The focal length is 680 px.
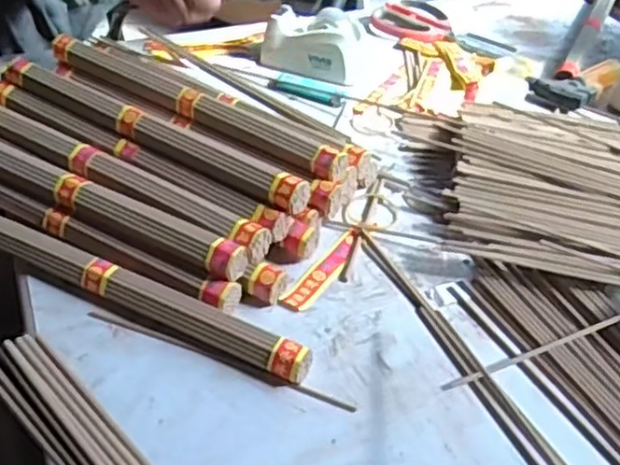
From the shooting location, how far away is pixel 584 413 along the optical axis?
45.3cm

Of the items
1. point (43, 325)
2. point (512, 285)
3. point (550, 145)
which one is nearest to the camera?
point (43, 325)

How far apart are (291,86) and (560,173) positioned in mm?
291

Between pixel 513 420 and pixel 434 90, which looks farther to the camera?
pixel 434 90

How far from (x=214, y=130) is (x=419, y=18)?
15.27 inches

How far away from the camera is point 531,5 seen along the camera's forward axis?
93.6 centimetres

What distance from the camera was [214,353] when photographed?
0.468 m

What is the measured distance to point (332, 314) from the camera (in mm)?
506

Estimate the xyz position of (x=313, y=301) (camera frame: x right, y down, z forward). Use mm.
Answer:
(2, 51, 513)

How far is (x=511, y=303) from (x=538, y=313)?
2.0 cm

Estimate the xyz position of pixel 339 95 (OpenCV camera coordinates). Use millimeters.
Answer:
(31, -144, 717)

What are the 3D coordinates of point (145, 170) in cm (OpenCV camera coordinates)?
(-13.4, -5.1, 55.6)

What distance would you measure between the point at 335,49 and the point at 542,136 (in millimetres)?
238

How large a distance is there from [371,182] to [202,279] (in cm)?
19.8

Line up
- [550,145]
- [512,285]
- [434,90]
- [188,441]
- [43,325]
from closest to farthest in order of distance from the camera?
[188,441] < [43,325] < [512,285] < [550,145] < [434,90]

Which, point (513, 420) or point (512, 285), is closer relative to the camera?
point (513, 420)

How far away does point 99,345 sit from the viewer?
1.547 ft

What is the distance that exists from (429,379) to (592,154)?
0.291 m

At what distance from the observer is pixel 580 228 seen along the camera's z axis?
0.559m

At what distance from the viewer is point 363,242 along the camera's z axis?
22.07 inches

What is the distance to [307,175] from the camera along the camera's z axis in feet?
1.825

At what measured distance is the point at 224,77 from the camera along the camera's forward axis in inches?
29.26

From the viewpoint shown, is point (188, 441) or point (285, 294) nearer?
point (188, 441)
